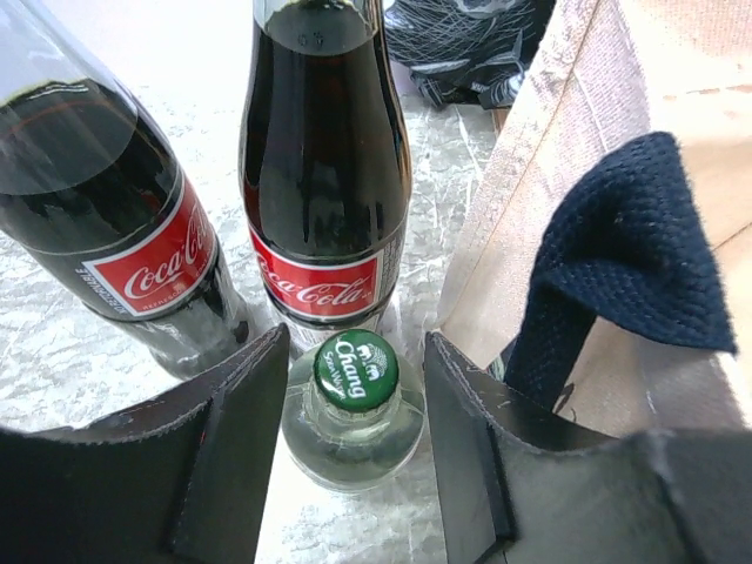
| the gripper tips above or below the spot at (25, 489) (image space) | above |
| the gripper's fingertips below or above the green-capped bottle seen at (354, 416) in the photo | above |
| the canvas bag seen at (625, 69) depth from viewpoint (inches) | 3.6 |
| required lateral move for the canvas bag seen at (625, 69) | right |
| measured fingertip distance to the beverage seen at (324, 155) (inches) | 2.3 |
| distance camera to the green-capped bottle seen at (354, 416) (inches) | 5.7 |
